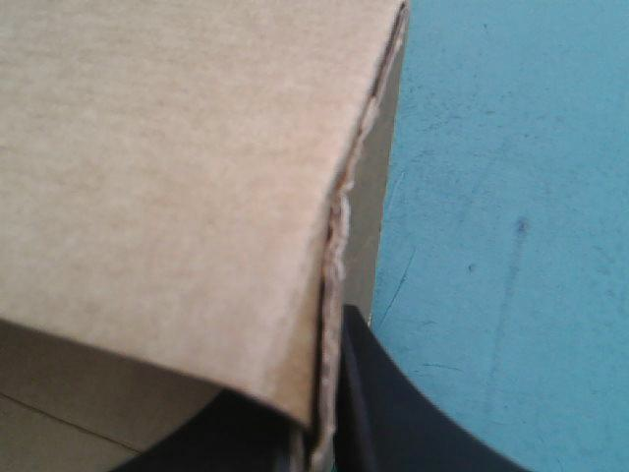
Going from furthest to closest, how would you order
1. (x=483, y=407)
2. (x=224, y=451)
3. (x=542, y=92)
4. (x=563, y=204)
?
(x=542, y=92)
(x=563, y=204)
(x=483, y=407)
(x=224, y=451)

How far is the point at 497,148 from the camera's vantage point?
28.8 cm

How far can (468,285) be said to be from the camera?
259 mm

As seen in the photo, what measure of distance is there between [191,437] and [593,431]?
22.8 centimetres

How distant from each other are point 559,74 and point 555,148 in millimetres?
53

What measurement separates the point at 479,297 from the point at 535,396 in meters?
0.052

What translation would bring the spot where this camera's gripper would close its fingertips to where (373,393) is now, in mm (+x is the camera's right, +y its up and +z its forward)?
(9, 2, -42)

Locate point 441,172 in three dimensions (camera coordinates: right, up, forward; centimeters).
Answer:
(7.6, 2.4, 28.7)

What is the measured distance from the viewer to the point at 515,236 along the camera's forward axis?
0.875 ft

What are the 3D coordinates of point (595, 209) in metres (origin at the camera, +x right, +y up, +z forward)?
(0.153, 0.002, 0.267)

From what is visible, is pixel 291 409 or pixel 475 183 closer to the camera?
pixel 291 409

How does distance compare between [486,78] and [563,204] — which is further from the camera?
[486,78]

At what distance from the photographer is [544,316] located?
24.9 cm

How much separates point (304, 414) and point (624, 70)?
1.022ft

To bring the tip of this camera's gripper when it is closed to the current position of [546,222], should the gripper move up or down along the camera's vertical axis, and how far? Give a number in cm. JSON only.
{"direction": "up", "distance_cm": 2.7}

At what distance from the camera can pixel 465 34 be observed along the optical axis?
32.2 centimetres

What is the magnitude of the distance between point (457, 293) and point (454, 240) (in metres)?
0.030

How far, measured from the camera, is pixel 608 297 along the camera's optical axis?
0.249 metres

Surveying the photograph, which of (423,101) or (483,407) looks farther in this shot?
(423,101)

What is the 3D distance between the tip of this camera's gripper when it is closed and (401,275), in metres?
0.151

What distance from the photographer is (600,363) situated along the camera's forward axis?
0.238 meters

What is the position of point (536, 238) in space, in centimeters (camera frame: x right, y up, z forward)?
(12.1, -1.4, 26.5)

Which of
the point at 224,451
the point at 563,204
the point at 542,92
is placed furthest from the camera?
the point at 542,92

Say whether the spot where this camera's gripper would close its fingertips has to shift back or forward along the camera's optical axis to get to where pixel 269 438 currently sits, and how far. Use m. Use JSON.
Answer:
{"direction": "back", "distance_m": 0.056}

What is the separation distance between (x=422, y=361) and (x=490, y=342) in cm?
3.6

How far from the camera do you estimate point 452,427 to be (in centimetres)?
7.2

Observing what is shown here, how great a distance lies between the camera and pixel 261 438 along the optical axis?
0.218 feet
